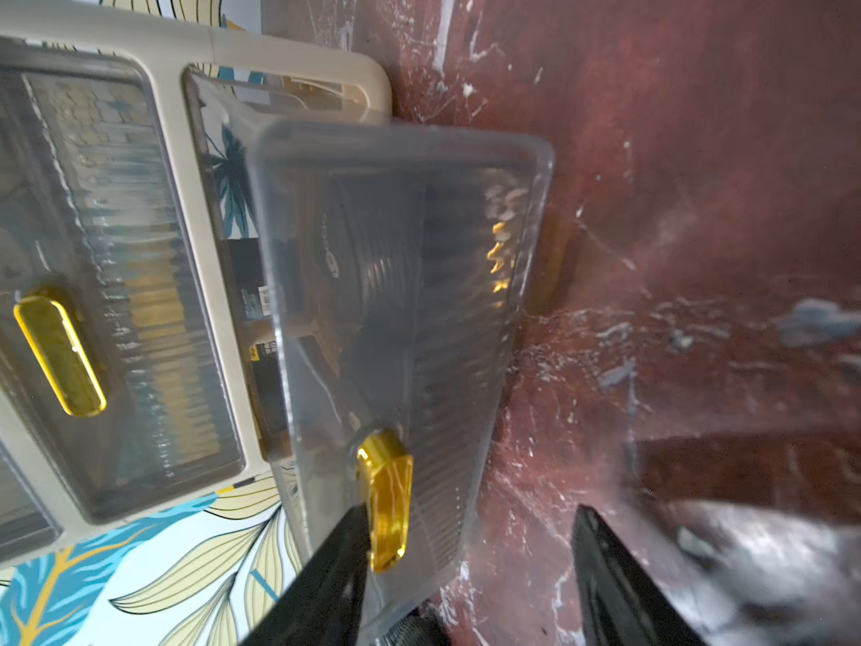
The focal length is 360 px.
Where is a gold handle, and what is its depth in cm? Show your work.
Location: (385, 463)
Opposite edges: (366, 503), (410, 497)
Size in pixels = sqrt((410 - 366)^2 + (503 - 497)^2) = 44 px
Real size: about 1.2 cm
Depth = focal length * real size / size in pixels = 360 * 1.2 / 44 = 9.8 cm
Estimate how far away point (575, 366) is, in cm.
10.6
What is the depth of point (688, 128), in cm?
7.1
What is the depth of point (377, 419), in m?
0.093
